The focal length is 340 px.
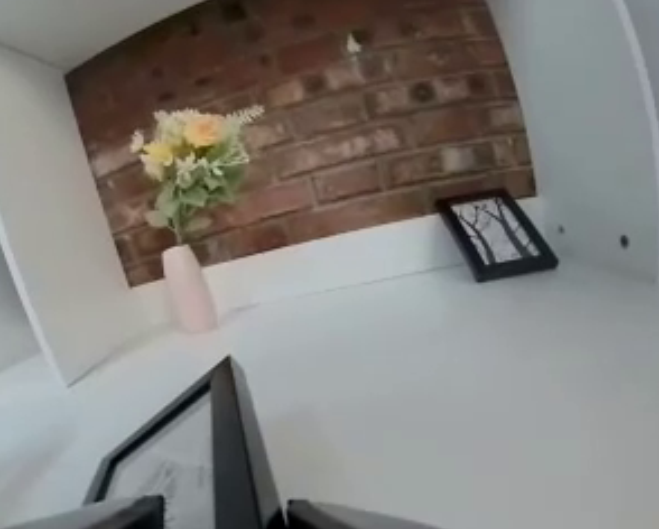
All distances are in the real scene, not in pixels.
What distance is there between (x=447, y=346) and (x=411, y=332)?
0.045 meters

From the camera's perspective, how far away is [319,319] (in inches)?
15.89

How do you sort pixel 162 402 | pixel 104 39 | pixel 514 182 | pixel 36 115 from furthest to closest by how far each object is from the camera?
pixel 514 182, pixel 104 39, pixel 36 115, pixel 162 402

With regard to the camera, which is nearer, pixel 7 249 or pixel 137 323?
pixel 7 249

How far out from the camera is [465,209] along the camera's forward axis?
0.498m

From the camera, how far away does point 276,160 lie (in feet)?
1.896

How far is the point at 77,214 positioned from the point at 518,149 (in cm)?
73.2

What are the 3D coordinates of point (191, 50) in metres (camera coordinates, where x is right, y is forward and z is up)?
(-0.216, 0.534, 0.391)

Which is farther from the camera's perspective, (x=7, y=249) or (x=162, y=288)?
(x=162, y=288)

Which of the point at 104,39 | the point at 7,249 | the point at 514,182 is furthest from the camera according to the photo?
the point at 514,182

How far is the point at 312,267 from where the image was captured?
1.712 feet

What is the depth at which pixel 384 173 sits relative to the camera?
1.946 ft

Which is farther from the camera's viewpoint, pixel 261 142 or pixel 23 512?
pixel 261 142

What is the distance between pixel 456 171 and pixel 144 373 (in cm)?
57.4

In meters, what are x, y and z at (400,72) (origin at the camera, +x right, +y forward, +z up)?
(0.129, 0.567, 0.319)

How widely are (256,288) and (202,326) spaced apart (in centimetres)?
12.3

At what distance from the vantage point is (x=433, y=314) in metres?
0.357

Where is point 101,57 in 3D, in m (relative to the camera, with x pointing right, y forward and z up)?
(-0.395, 0.516, 0.423)

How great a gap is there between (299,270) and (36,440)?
1.353 feet

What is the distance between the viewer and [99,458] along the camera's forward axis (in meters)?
0.175

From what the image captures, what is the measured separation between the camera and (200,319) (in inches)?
16.72

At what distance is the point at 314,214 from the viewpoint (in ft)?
1.959

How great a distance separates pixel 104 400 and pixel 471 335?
0.353 metres
